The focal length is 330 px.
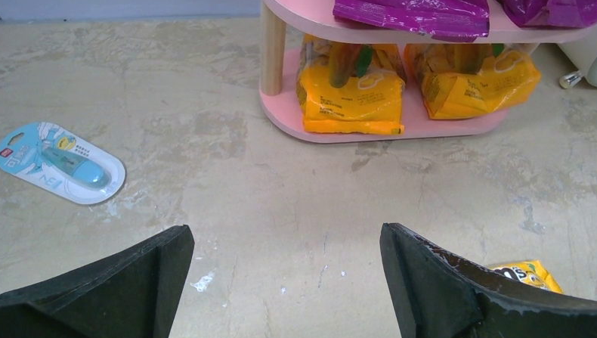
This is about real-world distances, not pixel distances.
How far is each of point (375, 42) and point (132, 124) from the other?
0.339m

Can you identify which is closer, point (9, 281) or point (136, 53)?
point (9, 281)

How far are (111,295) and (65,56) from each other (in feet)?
1.825

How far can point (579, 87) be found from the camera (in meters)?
0.577

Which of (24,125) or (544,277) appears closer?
(544,277)

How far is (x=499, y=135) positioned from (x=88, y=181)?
1.891ft

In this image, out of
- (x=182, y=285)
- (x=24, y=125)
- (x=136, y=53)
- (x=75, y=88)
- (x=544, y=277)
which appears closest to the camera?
(x=182, y=285)

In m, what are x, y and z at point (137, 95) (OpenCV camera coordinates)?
(-0.234, -0.106, 0.475)

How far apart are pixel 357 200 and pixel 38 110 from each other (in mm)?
449

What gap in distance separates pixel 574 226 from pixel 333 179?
0.335 m

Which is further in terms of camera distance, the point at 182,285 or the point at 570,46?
the point at 570,46

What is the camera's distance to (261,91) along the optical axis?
1.513 feet

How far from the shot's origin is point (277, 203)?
40.8 centimetres

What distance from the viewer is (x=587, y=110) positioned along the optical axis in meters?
0.548

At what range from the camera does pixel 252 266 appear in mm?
366

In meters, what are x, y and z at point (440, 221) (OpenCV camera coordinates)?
(0.184, 0.068, 0.415)

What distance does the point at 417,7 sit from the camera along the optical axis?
0.267 meters

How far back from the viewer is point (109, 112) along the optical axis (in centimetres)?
45.6

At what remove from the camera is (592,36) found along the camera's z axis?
0.502m

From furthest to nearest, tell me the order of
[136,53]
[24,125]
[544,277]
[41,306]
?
[136,53]
[24,125]
[544,277]
[41,306]

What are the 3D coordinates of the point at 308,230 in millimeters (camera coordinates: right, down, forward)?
(13, 74, 394)

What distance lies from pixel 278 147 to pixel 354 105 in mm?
117

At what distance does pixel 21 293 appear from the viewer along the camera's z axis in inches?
2.97
